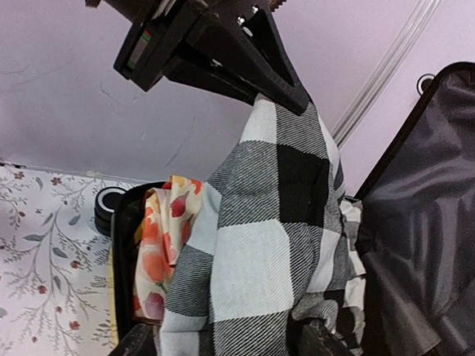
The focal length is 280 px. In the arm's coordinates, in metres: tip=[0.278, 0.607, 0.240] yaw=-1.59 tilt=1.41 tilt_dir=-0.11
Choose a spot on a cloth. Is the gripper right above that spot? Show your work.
Cloth: pixel (172, 207)
Going straight down, the gripper lands at: (227, 337)
Offset right in the picture ~ -0.014 m
Offset up in the picture ~ 0.162 m
Picture right, in the arm's axes = (cos(yaw), sin(yaw)) = (cos(-1.59), sin(-1.59)) = (-0.019, -1.000)
Picture up, in the arm's axes = (-sin(yaw), cos(yaw)) = (1.000, -0.019)
Move = offset right * picture right + offset up * picture up = -0.014 * (-0.019, -1.000) + 0.162 * (1.000, -0.019) = (0.162, 0.011) m
Target = tip + move = (0.278, 0.607) + (0.162, 0.011) = (0.440, 0.618) m
Distance to move = sqrt(0.162**2 + 0.011**2) = 0.162 m
Lined up (within 0.02 m)? 0.162 >= 0.02, so no
